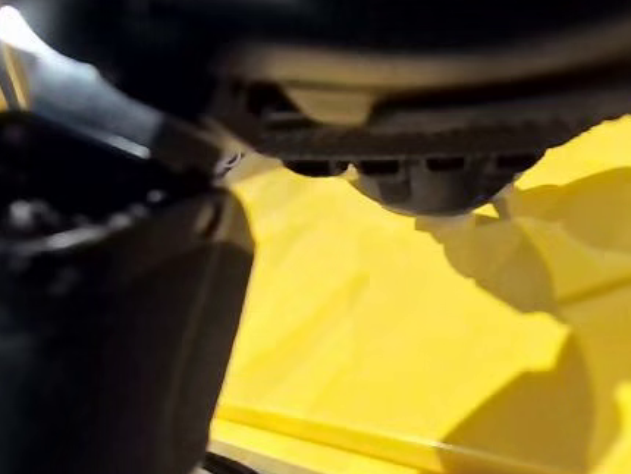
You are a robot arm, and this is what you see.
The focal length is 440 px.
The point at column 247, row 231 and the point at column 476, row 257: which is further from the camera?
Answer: I think the point at column 476, row 257.
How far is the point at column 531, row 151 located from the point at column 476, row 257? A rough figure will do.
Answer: Just about 13 centimeters.
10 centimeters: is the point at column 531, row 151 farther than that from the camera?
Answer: no
